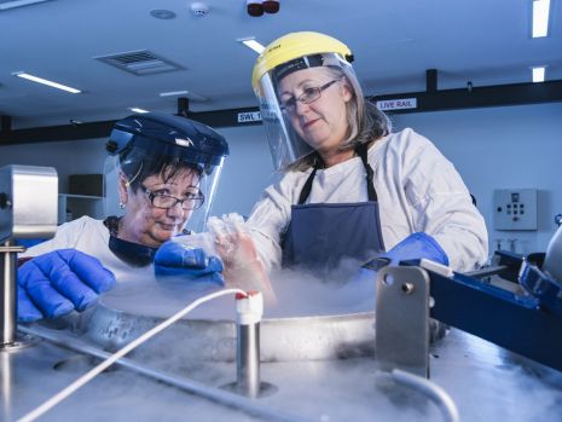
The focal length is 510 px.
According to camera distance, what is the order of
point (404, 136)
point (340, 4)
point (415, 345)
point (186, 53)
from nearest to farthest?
point (415, 345) → point (404, 136) → point (340, 4) → point (186, 53)

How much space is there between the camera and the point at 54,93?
6266 mm

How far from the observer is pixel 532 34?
13.3 feet

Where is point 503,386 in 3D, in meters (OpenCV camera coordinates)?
(0.24, 0.19, 0.53)

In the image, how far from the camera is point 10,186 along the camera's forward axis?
65 cm

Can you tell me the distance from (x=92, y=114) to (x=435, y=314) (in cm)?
745

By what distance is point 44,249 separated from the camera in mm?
1598

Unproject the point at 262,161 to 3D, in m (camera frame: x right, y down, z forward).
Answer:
(-0.24, -0.67, 6.92)

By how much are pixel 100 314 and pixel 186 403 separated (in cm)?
34

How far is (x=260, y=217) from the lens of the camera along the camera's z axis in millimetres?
1651

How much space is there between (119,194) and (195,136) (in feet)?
1.26

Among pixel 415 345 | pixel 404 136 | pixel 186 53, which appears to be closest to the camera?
pixel 415 345

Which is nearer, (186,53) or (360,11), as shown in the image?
(360,11)

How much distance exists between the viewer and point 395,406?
0.48 metres

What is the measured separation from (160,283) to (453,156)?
520cm

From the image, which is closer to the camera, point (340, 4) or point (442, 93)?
point (340, 4)

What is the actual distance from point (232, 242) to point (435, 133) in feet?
16.7

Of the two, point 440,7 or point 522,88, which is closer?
point 440,7

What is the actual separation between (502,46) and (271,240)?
148 inches

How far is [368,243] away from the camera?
141 centimetres

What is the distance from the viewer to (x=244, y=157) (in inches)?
277

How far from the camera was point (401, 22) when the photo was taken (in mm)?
3947

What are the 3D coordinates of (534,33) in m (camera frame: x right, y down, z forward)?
(2.07, -1.45, 4.04)
